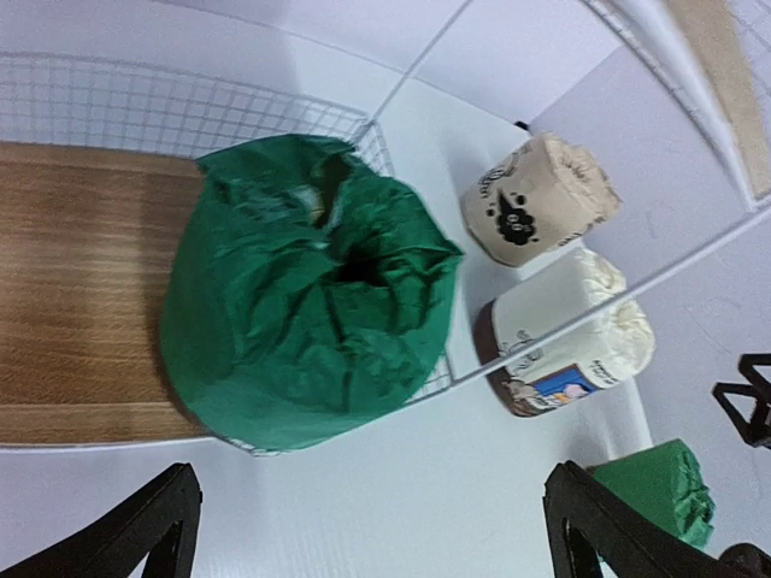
tcp to the green roll near (657,481) along the approach axis, how far
Give it in centimeters.
11.0 cm
Check the wrist cam and decide if the hand goes up or down to aim at the green roll near (657,481).
down
How much higher or lower than the tool line is the wood board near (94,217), as seen by the wrist camera? Give it in centimeters.
up: 3.5 cm
Tell me the sideways distance I'd have to cover to line up with the green roll near (657,481). Give it in centimeters.
right: 24.7 cm
The wood board is how far from the camera? Give it in centimeters.
20.8 cm
In this picture, the wood board is left of the gripper or right?
left
